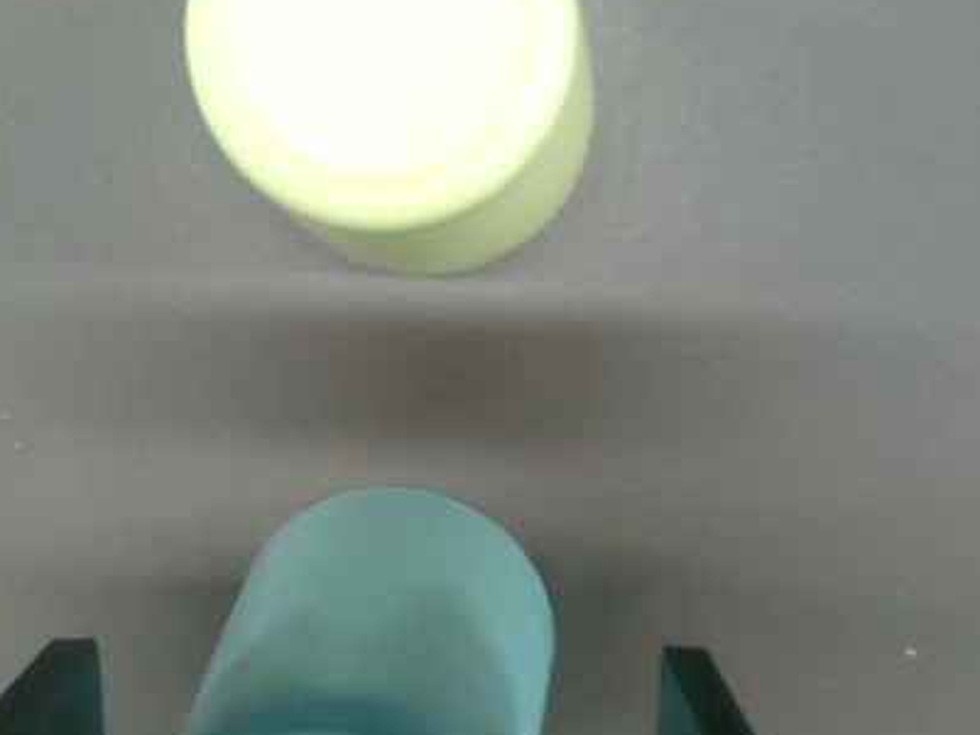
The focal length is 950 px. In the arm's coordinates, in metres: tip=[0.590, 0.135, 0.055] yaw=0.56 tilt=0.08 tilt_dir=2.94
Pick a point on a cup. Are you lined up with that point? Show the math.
Cup: at (361, 731)
Where the gripper would land: (389, 669)
Offset right in the picture ≈ -0.002 m
Offset up in the picture ≈ 0.001 m
Picture right, in the arm's axes = (cos(yaw), sin(yaw)) = (cos(0.56), sin(0.56)) = (0.847, 0.531)
Picture up, in the arm's axes = (-sin(yaw), cos(yaw)) = (-0.531, 0.847)
Move = offset right × picture right + offset up × picture up = -0.002 × (0.847, 0.531) + 0.001 × (-0.531, 0.847) = (-0.002, 0.000) m
New position = tip + move = (0.590, 0.135) + (-0.002, 0.000) = (0.588, 0.135) m
Length of the move = √((-0.002)² + 0.000²) = 0.002 m
Lined up (within 0.02 m)? 0.002 < 0.02, so yes
